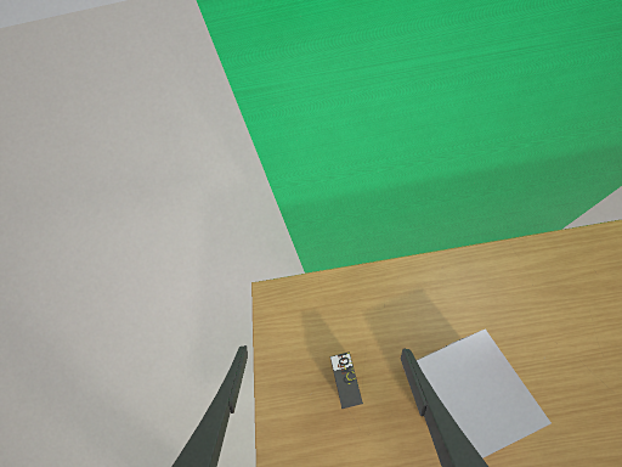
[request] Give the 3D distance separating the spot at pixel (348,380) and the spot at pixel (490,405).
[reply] about 11.8 centimetres
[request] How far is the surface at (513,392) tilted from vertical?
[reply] about 90 deg
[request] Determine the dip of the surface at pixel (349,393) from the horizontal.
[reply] about 0 deg
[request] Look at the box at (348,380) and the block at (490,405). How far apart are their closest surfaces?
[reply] about 5.3 centimetres
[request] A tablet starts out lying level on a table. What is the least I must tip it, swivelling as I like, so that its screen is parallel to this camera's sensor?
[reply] about 30 deg
